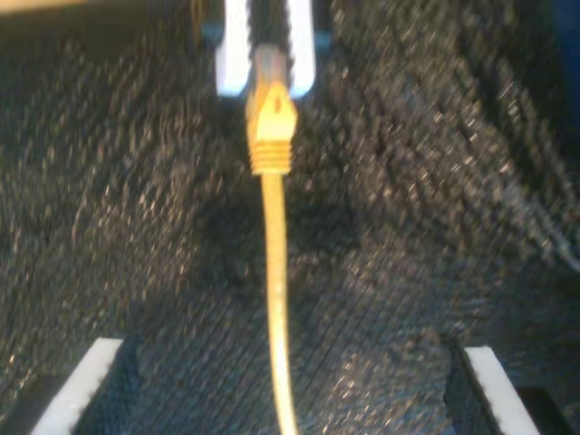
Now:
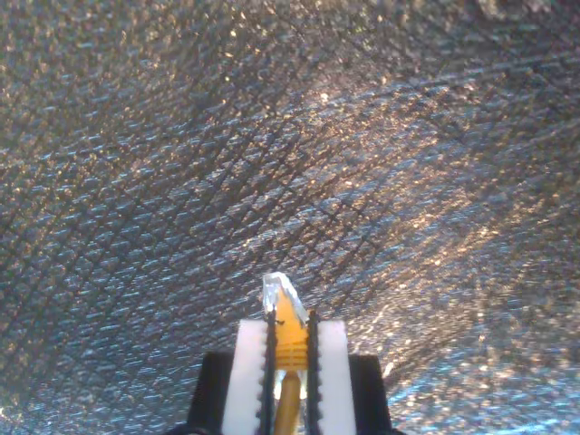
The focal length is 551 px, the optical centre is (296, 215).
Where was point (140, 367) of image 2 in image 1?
out of view
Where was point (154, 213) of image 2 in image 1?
out of view
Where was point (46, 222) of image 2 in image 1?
out of view
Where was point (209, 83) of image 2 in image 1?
[231, 409]
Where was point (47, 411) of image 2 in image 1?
out of view
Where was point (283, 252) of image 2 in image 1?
out of view
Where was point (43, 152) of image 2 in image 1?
out of view
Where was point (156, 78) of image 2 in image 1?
[197, 408]
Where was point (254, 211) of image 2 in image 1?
out of view
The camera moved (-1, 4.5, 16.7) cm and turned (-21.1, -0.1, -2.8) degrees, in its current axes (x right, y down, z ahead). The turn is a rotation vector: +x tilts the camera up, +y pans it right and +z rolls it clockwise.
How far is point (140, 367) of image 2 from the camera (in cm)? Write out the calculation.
Same point in image 1: out of view, so can't triangulate
Depth by eye ≈ 27.8 cm
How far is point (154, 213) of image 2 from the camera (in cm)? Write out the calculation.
Same point in image 1: out of view, so can't triangulate
Depth by eye ≈ 26.4 cm
